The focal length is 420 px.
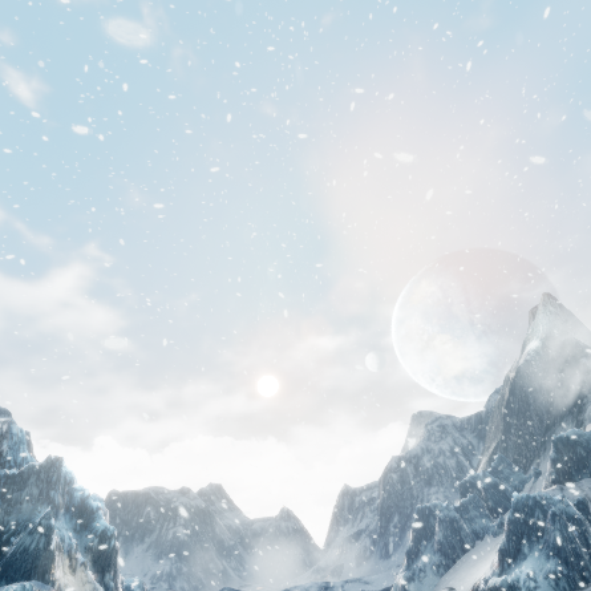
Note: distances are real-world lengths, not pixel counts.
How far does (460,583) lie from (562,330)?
132ft

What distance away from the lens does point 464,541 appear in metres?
37.5

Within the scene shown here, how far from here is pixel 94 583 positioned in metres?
28.3

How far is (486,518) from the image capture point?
133 feet

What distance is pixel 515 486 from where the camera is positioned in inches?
1725

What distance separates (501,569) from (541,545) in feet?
10.4

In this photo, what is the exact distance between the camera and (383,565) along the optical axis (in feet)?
244

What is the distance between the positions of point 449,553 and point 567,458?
44.9 feet

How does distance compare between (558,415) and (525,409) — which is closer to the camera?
(558,415)

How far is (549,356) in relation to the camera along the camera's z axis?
182ft

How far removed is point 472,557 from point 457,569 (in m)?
1.74

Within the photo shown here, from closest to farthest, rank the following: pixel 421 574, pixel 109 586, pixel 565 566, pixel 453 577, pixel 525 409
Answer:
pixel 565 566, pixel 109 586, pixel 453 577, pixel 421 574, pixel 525 409

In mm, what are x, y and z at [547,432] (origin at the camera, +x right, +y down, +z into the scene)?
(29973, 16383, 46837)

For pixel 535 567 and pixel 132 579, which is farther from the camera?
pixel 132 579

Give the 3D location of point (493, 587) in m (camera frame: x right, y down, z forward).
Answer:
(11.29, 16.66, 22.28)

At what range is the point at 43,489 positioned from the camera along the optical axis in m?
31.1

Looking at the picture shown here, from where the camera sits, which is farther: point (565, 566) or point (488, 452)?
point (488, 452)

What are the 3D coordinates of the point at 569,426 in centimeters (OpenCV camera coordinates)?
(3081, 1495, 4426)

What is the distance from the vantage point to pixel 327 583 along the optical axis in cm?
5752

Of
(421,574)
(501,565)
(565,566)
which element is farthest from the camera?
(421,574)

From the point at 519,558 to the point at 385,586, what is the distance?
34.9 meters

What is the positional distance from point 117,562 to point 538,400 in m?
48.8

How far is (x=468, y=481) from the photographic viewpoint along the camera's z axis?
4644 centimetres
